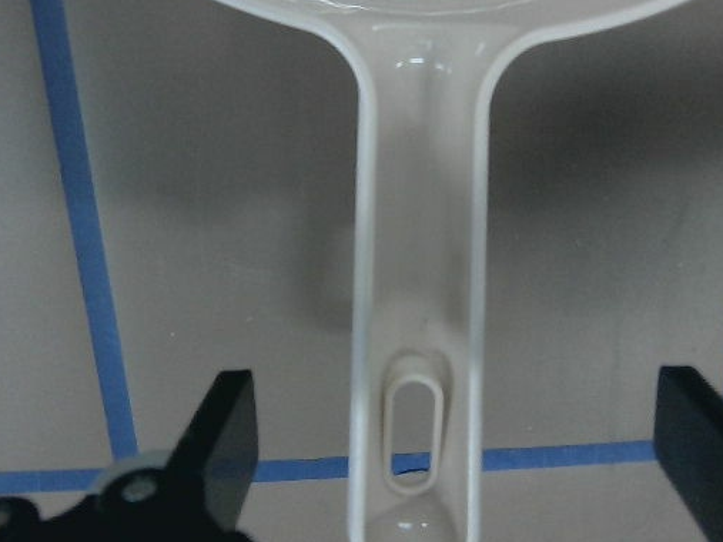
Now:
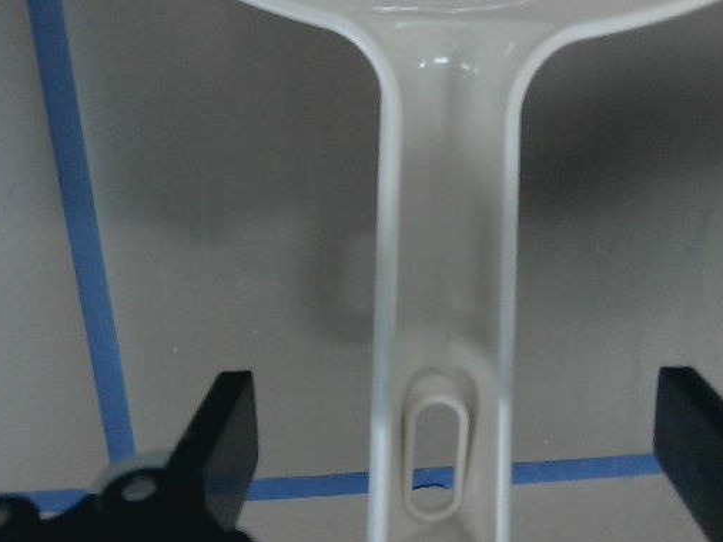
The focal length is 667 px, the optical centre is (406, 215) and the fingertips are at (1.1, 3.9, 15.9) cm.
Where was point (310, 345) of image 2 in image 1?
[299, 331]
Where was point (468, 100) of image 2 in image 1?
[441, 98]
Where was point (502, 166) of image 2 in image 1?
[472, 160]
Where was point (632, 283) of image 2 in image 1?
[611, 275]
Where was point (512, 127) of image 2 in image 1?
[481, 124]
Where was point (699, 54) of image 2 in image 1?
[672, 55]
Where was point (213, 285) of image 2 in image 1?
[208, 273]
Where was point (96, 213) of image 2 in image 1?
[96, 203]
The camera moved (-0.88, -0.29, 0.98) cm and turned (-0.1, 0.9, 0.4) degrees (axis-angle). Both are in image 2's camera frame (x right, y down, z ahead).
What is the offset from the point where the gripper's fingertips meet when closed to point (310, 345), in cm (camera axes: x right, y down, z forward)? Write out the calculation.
In image 1: (299, 331)
Lens distortion: small
Without the rotation = (299, 331) rotated by (0.1, -0.9, -0.4) degrees = (289, 331)
Shift in x = 289 - 310 = -21 px
Pixels from centre = 289 - 406 = -117 px
Depth = (focal length × move right - pixels from centre × move ahead) / shift = (667 × (-0.88) - (-117) × 0.98) / (-21) = (-586.96 - (-114.66)) / (-21) = -472.3 / (-21) = 22.5 cm
Right of the camera = (x - centre x) × depth / focal length = (310 - 406) × 22.5 / 667 = -3.2 cm
Down from the camera = (y - centre y) × depth / focal length = (345 - 215) × 22.5 / 667 = 4.4 cm
Offset = (right, down, depth) - fingertips = (-3.2, 4.4, 22.5) - (1.1, 3.9, 15.9) = (-4.3, 0.5, 6.6) cm
If I closed now, would that point be between the fingertips? no
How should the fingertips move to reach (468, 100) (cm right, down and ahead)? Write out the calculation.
In image 1: (441, 98)
Lens distortion: small
Without the rotation = (441, 98) rotated by (0.1, -0.9, -0.4) degrees = (430, 97)
Shift in x = 430 - 468 = -38 px
Pixels from centre = 430 - 406 = 24 px
Depth = (focal length × move right - pixels from centre × move ahead) / shift = (667 × (-0.88) - 24 × 0.98) / (-38) = (-586.96 - 23.52) / (-38) = -610.48 / (-38) = 16.1 cm
Right of the camera = (x - centre x) × depth / focal length = (468 - 406) × 16.1 / 667 = 1.5 cm
Down from the camera = (y - centre y) × depth / focal length = (100 - 215) × 16.1 / 667 = -2.8 cm
Offset = (right, down, depth) - fingertips = (1.5, -2.8, 16.1) - (1.1, 3.9, 15.9) = (0.4, -6.7, 0.2) cm
If I closed now, would that point be between the fingertips? no
